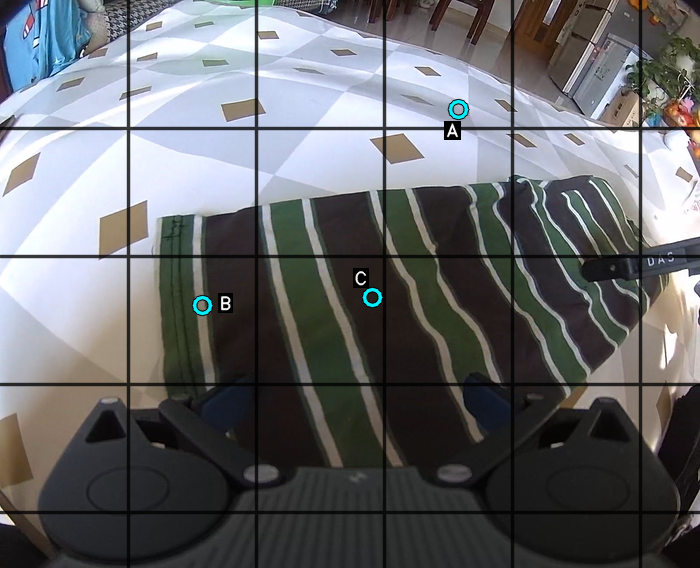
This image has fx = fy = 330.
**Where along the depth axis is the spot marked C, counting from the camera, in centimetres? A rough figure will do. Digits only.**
16

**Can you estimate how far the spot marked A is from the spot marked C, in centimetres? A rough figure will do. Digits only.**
37

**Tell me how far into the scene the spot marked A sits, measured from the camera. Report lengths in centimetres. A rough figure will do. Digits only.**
38

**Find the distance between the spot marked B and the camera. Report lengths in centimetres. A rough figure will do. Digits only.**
15

